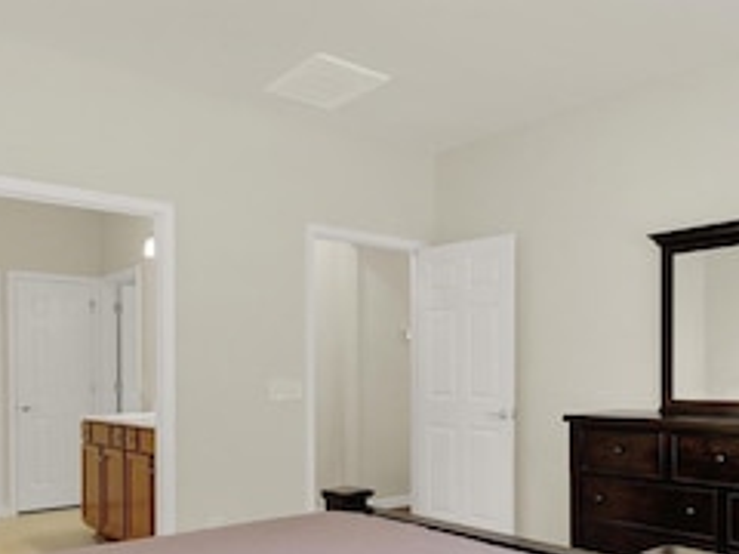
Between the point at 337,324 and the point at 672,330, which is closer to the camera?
the point at 672,330

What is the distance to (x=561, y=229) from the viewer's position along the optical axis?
14.8 feet

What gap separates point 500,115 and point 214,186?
5.40 feet

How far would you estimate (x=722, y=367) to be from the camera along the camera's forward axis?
137 inches

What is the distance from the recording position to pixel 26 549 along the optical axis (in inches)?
210

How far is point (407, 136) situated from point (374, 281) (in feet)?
5.78

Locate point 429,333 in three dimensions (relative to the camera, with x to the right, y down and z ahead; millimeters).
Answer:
(433, 405, 5214)

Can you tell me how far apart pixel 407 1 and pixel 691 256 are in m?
1.72

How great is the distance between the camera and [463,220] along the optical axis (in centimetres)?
520

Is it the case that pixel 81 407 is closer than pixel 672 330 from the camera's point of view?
No

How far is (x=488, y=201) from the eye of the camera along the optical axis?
5.02 m

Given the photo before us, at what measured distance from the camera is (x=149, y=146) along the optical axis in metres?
4.34

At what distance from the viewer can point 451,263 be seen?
510 centimetres

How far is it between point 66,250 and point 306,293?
10.5ft

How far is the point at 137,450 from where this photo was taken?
15.9 ft

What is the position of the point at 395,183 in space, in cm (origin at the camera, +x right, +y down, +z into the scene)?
(22, -56, 528)

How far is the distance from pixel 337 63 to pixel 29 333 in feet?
13.4

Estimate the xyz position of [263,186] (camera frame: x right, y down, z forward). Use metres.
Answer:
(-0.54, -0.46, 4.70)

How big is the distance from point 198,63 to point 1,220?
3399mm

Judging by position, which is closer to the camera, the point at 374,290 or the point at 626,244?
the point at 626,244

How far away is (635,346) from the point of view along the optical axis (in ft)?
13.0
